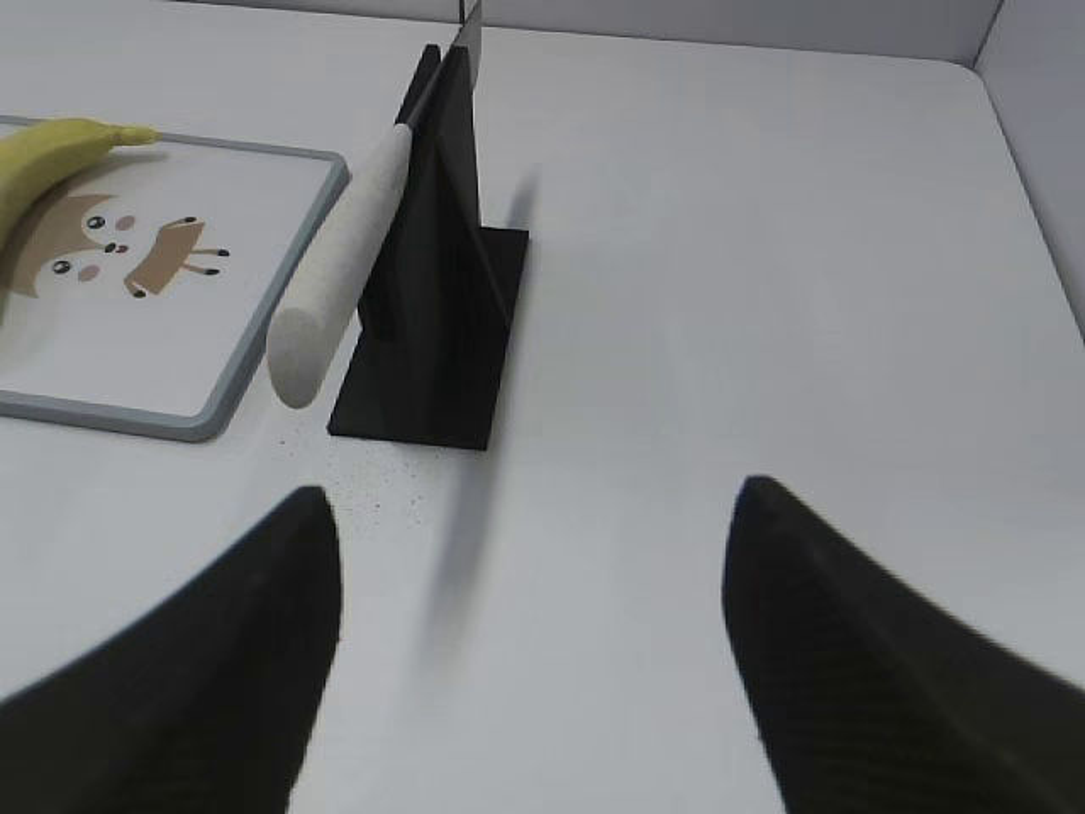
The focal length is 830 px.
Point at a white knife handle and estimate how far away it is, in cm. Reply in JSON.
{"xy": [317, 304], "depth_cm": 25.8}
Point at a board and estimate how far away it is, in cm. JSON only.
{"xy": [144, 275], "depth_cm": 46.8}
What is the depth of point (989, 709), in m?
0.068
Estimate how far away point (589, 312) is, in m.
0.461
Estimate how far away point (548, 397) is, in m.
0.424
